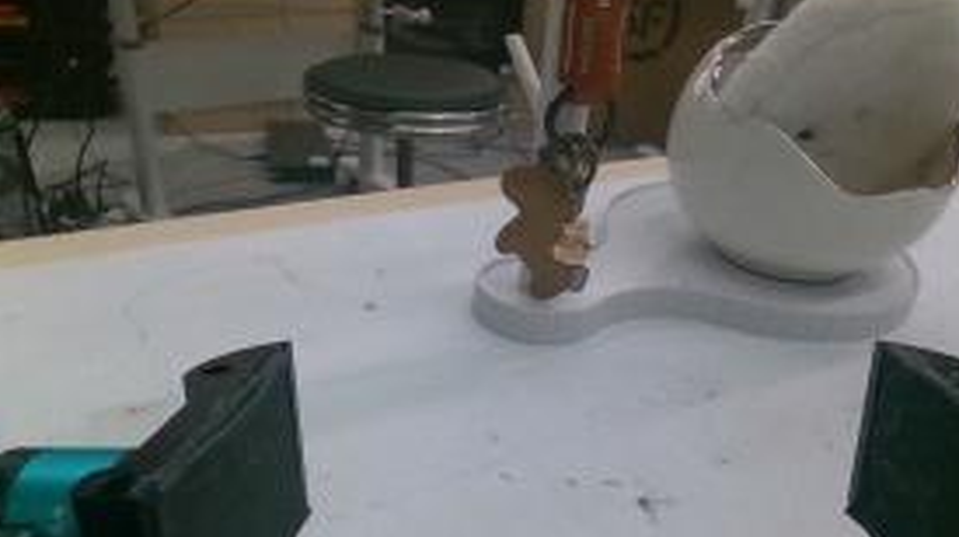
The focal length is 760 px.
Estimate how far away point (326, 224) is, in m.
0.40
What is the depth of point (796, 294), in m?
0.36
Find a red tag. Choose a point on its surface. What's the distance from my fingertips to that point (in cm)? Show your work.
Where the fingertips would meet: at (577, 430), depth ≈ 11.4 cm
Red tag: at (598, 5), depth ≈ 26.3 cm
Ahead = object depth - fingertip depth = 26.3 - 11.4 = 14.9 cm
Right of the fingertips ≈ 2.0 cm
Down from the fingertips ≈ -13.9 cm
Distance = √(ahead² + right² + down²) = √(14.9² + 2.0² + (-13.9)²) = 20.5 cm
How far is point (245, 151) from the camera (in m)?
2.35
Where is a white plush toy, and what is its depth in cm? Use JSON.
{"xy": [880, 61], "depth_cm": 29.8}
